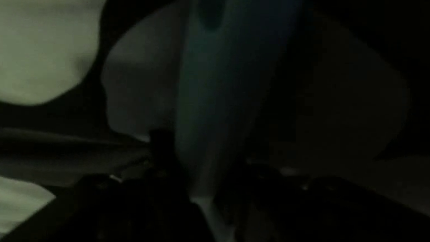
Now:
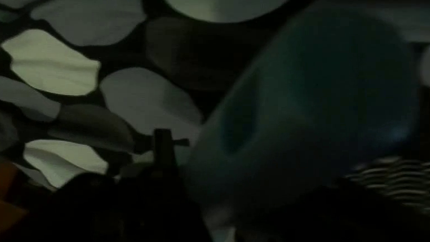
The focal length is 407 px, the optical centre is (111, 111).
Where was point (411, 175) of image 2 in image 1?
out of view
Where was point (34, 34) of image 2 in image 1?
out of view
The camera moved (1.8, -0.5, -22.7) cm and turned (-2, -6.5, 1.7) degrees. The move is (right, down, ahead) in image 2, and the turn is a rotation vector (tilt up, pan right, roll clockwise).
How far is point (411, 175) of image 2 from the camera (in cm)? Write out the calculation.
Same point in image 1: out of view, so can't triangulate
Depth ≈ 31.2 cm
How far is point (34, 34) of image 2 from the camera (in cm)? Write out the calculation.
Same point in image 1: out of view, so can't triangulate
Depth ≈ 33.3 cm
